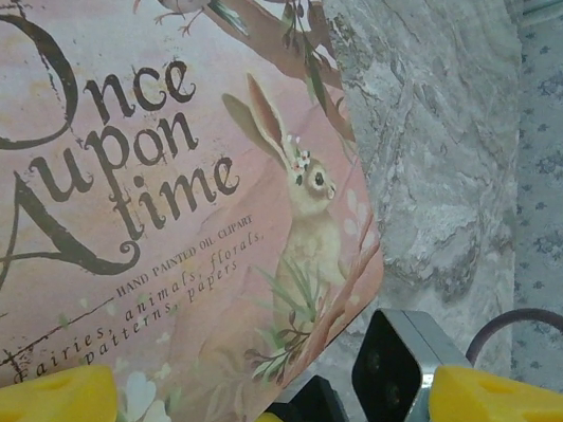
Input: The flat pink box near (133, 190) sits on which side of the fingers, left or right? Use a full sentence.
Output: Relative to my fingers, the flat pink box near (133, 190) is on my left.
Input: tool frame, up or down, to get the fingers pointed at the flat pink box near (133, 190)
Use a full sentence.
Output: In gripper coordinates, pointing straight at the flat pink box near (133, 190) requires the gripper to move up.
